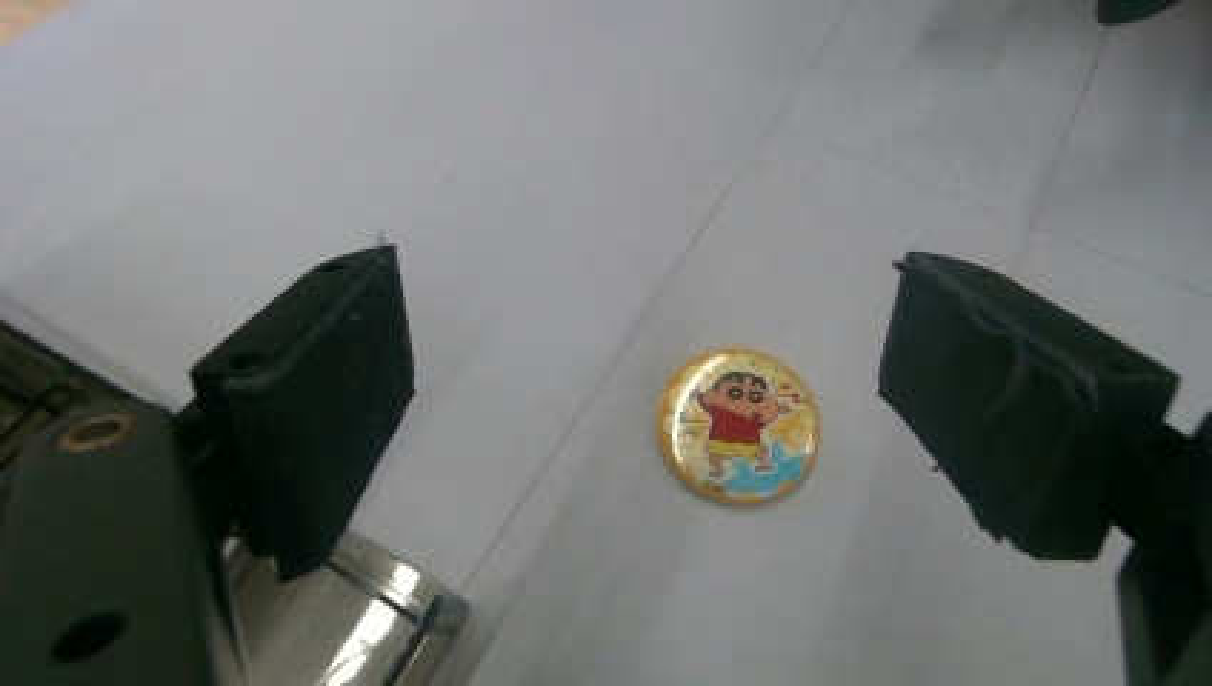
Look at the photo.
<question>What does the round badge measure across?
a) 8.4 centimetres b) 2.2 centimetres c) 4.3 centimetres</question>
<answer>c)</answer>
